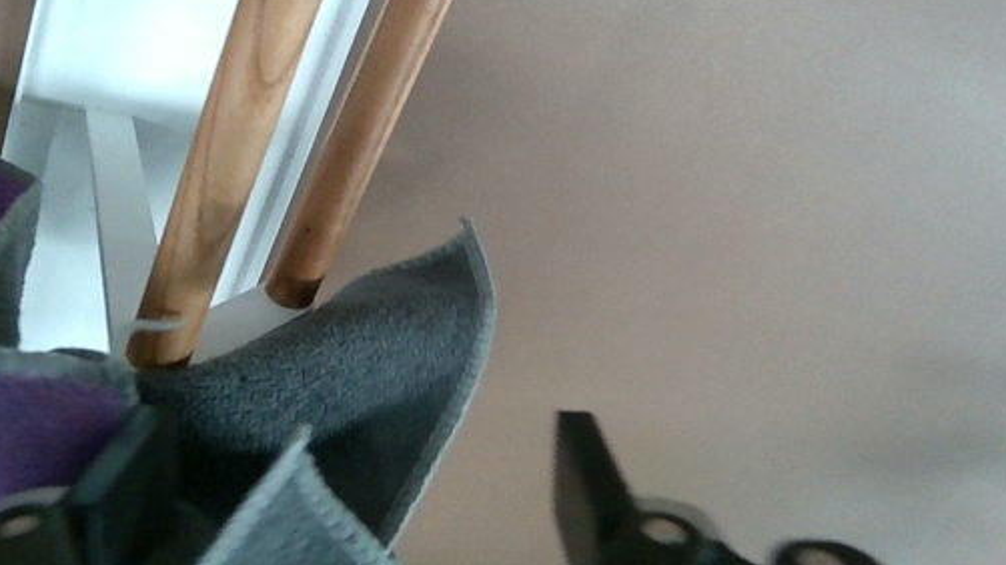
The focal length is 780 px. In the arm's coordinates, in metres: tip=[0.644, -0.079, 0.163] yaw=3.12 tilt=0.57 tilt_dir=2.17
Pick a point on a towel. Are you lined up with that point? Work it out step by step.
Towel: at (351, 377)
Going straight down, the gripper lands at: (315, 337)
Error right in the picture ≈ 0.006 m
Error up in the picture ≈ -0.011 m
Picture right, in the arm's axes = (cos(yaw), sin(yaw)) = (cos(3.12), sin(3.12)) = (-1.000, 0.022)
Picture up, in the arm's axes = (-sin(yaw), cos(yaw)) = (-0.022, -1.000)
Move = error right · picture right + error up · picture up = 0.006 · (-1.000, 0.022) + (-0.011) · (-0.022, -1.000) = (-0.006, 0.011) m
New position = tip + move = (0.644, -0.079) + (-0.006, 0.011) = (0.638, -0.068) m
Length of the move = √((-0.006)² + 0.011²) = 0.013 m
Lined up (within 0.02 m)? 0.013 < 0.02, so yes
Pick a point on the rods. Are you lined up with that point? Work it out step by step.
Rods: at (261, 63)
Going straight down, the gripper lands at: (315, 337)
Error right in the picture ≈ -0.006 m
Error up in the picture ≈ 0.080 m
Picture right, in the arm's axes = (cos(yaw), sin(yaw)) = (cos(3.12), sin(3.12)) = (-1.000, 0.022)
Picture up, in the arm's axes = (-sin(yaw), cos(yaw)) = (-0.022, -1.000)
Move = error right · picture right + error up · picture up = -0.006 · (-1.000, 0.022) + 0.080 · (-0.022, -1.000) = (0.004, -0.080) m
New position = tip + move = (0.644, -0.079) + (0.004, -0.080) = (0.648, -0.159) m
Length of the move = √(0.004² + (-0.080)²) = 0.080 m
Lined up (within 0.02 m)? 0.080 ≥ 0.02, so no
